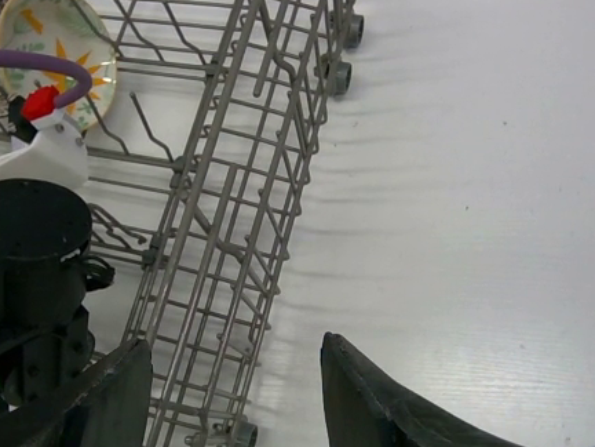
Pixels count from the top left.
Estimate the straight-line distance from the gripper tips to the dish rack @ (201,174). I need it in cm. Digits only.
11.6
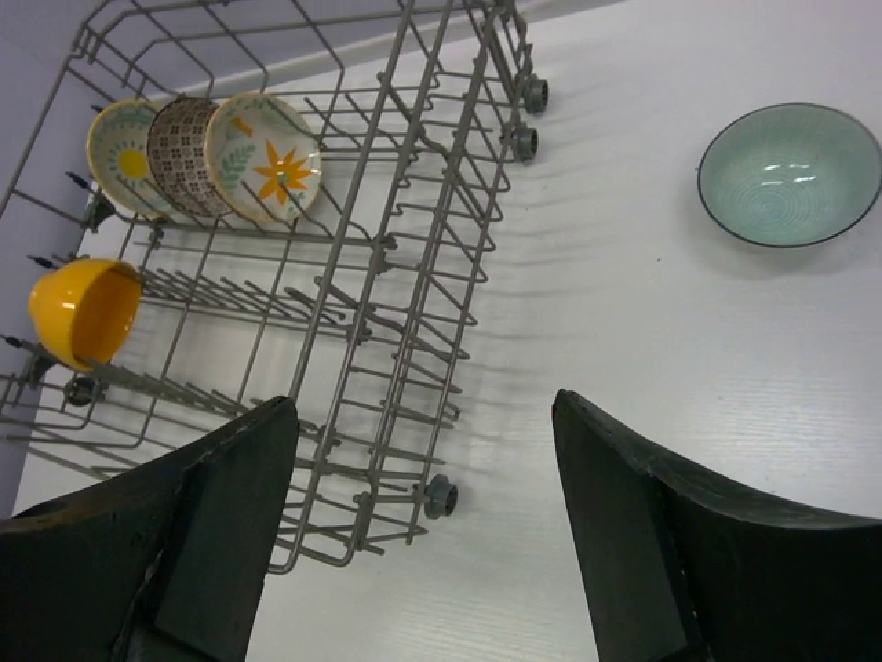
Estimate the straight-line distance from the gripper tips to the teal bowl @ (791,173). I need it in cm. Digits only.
39.9
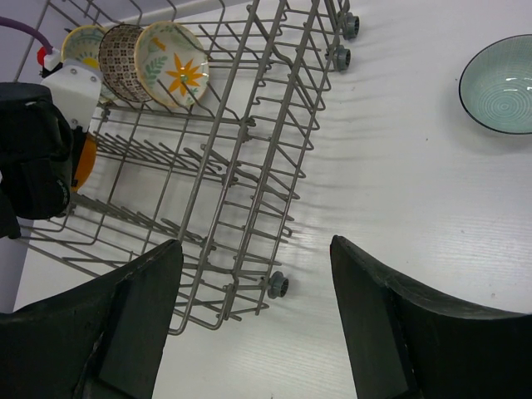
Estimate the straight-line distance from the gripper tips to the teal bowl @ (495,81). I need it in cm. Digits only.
38.1
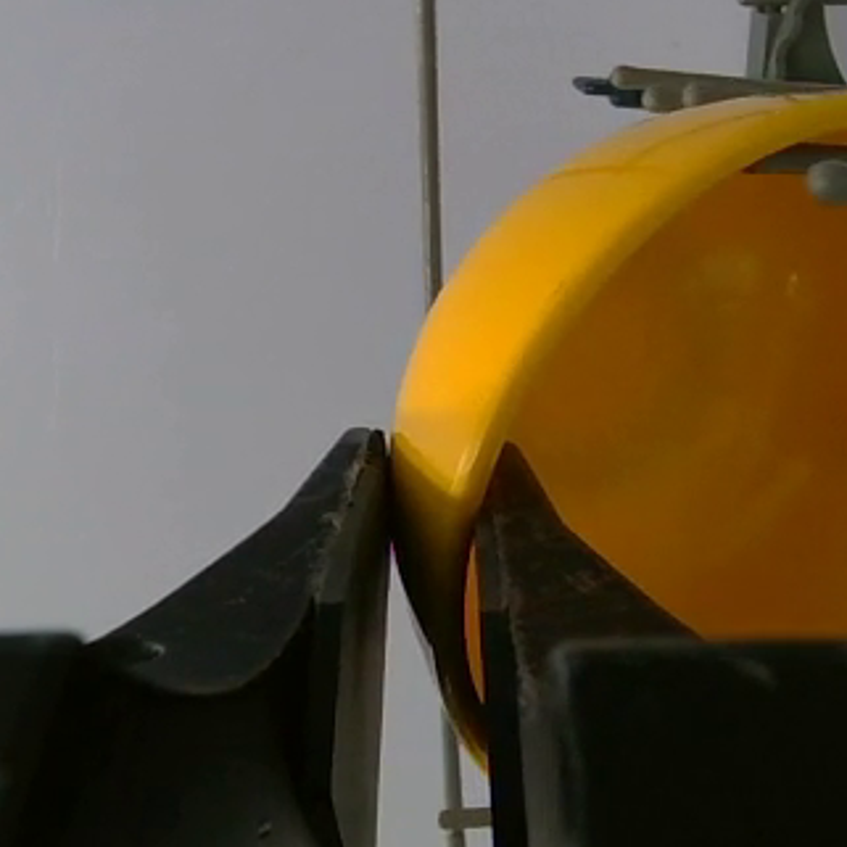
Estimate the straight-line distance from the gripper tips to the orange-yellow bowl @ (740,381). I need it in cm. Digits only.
5.5
